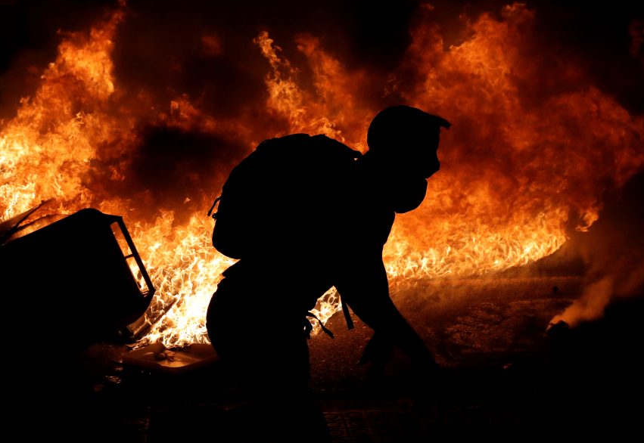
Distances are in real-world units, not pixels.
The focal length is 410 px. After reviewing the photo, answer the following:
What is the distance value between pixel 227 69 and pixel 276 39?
1.72 metres

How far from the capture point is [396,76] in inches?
319

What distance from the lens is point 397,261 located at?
22.4 feet

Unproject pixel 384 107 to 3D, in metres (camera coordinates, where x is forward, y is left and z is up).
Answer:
(8.13, -1.21, 2.23)

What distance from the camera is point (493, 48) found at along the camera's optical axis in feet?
24.8

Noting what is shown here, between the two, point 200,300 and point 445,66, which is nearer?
point 200,300

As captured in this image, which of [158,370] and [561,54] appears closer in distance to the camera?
[158,370]

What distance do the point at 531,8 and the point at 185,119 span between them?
7266mm

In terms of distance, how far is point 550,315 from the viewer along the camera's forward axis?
5.66 meters

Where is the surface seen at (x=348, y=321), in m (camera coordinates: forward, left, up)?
(2.62, -0.17, -0.63)

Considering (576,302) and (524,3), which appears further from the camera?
(524,3)

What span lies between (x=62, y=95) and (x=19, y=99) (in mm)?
5981

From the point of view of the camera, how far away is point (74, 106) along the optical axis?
29.9 feet

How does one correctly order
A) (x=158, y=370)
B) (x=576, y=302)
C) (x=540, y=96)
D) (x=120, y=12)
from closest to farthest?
(x=158, y=370), (x=576, y=302), (x=540, y=96), (x=120, y=12)

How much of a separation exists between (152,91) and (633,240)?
10.9m

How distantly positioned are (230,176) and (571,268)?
22.0ft

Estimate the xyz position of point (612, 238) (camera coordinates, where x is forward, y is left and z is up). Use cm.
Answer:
(764, -532, -31)

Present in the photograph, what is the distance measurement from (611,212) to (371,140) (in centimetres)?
808

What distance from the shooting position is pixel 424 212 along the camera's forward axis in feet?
23.2

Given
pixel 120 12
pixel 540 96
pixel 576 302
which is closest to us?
pixel 576 302

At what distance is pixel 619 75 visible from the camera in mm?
8580

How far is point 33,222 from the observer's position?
187 inches

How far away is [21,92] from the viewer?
13.5 metres
